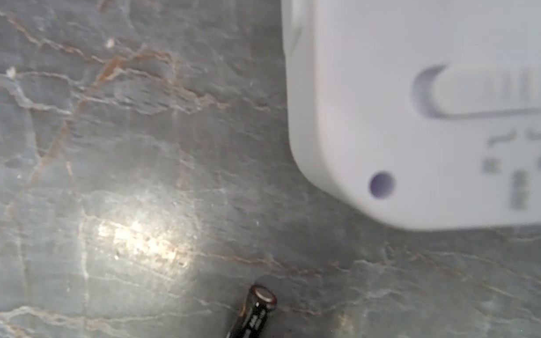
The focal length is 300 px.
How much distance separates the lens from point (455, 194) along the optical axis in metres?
0.052

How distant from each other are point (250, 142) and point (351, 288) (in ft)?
0.187

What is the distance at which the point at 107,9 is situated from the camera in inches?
3.59

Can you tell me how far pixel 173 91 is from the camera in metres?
0.094

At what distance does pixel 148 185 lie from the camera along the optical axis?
95mm

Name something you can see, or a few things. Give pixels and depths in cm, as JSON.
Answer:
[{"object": "battery", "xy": [248, 334], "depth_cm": 9.7}, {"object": "alarm", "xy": [483, 74], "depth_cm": 5.1}]

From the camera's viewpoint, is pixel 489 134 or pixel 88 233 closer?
pixel 489 134

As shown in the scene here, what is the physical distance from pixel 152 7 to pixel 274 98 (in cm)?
4.6

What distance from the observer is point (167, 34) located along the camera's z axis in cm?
9.3

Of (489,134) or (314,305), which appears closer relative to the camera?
(489,134)

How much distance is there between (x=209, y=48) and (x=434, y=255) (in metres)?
0.096

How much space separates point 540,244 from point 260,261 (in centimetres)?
9.1

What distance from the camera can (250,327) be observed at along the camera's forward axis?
0.097 m

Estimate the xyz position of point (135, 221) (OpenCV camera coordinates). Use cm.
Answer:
(-4.6, 1.7, 9.6)

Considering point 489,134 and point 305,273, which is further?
point 305,273

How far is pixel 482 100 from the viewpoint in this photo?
5.1 cm

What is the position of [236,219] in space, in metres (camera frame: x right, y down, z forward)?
(-0.012, 0.016, 0.097)

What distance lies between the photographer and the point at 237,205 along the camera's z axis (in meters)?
0.097
